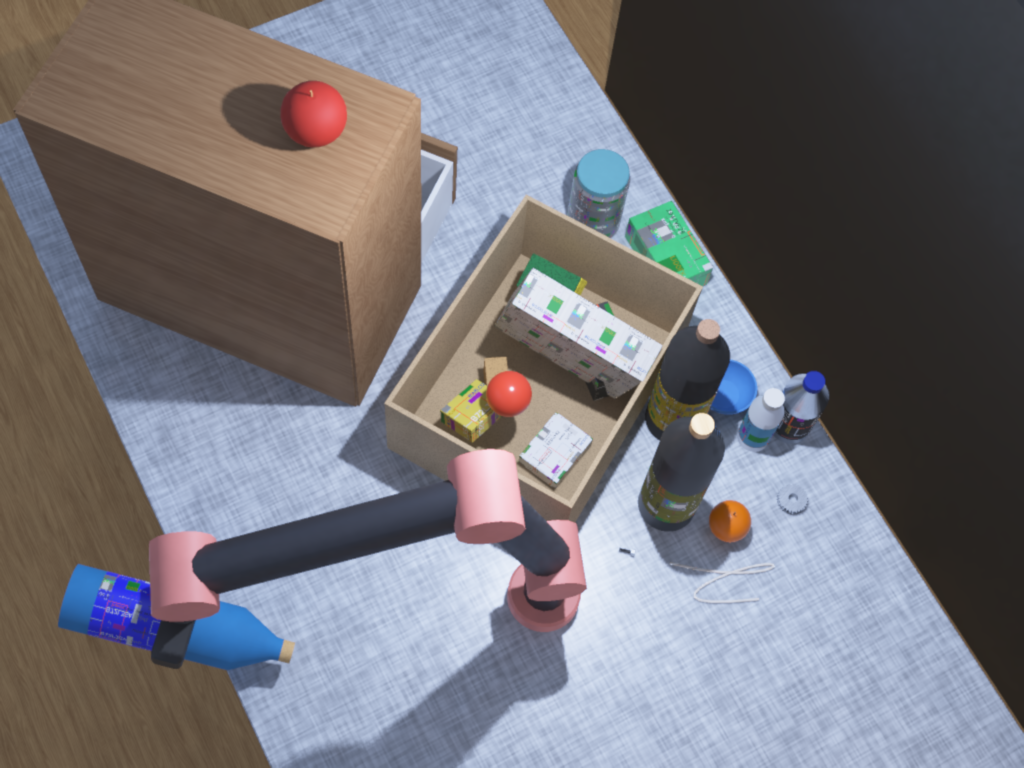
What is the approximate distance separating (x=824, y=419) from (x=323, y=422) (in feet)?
3.951

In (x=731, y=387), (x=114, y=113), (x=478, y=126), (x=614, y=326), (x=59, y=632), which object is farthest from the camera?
(x=59, y=632)

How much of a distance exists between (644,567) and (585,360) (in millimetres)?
316

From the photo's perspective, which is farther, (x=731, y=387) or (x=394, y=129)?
(x=731, y=387)

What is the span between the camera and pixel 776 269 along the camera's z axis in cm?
289.5

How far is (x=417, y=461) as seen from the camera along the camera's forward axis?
2179mm

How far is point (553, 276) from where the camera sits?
7.238 ft

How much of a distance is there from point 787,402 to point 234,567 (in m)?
0.867

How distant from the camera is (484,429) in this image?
7.033 ft

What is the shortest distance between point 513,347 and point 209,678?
93.8 centimetres

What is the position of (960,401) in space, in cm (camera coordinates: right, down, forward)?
(75.6, 3.0, 246.8)

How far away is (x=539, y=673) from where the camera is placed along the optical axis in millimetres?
2074

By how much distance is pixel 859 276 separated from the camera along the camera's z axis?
260.2 cm

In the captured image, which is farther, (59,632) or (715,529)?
(59,632)

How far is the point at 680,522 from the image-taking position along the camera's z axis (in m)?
2.138

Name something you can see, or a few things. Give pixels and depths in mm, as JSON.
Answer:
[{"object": "bottle", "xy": [688, 376], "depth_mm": 2014}]

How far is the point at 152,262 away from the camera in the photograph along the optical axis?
2.056 meters

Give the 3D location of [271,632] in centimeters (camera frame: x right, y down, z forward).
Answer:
(-33.1, 34.2, 201.3)
